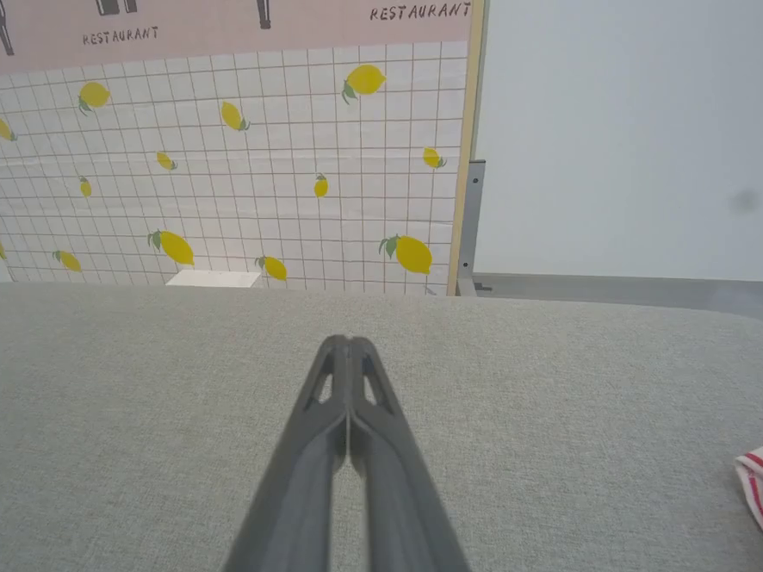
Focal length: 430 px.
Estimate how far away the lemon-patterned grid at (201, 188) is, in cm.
96.4
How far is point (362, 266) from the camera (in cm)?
101.2
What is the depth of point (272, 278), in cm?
106.8
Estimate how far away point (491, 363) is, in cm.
35.7
